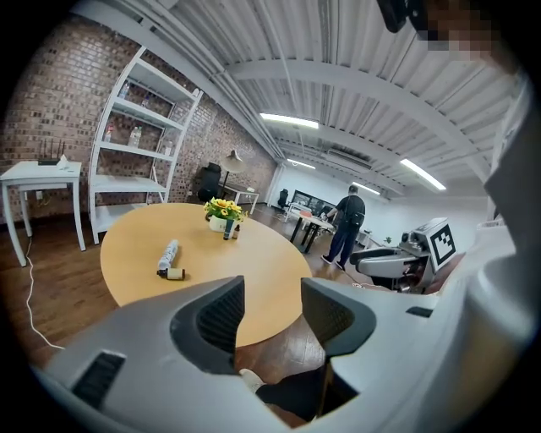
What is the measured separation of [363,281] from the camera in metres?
2.209

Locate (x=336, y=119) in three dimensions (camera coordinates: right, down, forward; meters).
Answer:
(1.408, -2.067, 2.318)

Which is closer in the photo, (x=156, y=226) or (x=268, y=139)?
(x=156, y=226)

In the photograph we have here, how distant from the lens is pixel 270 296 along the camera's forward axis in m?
0.379

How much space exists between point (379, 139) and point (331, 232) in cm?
454.6

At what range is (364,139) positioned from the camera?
2462 millimetres

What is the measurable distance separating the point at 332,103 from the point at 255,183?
4.014 meters

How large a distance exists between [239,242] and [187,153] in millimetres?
2439

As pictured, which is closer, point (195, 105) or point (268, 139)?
point (195, 105)

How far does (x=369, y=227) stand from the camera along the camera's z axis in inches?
196.04

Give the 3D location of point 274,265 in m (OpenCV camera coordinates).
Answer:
(0.002, 0.250, 0.571)

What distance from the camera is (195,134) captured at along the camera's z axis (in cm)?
204.2

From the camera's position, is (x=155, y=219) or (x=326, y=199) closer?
(x=155, y=219)

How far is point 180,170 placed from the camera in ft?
6.857

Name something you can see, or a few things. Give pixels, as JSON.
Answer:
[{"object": "person", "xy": [347, 223]}]

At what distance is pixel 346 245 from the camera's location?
8.098ft

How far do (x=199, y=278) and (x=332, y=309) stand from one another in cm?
40.7

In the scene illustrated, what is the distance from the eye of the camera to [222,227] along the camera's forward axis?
26.42 inches
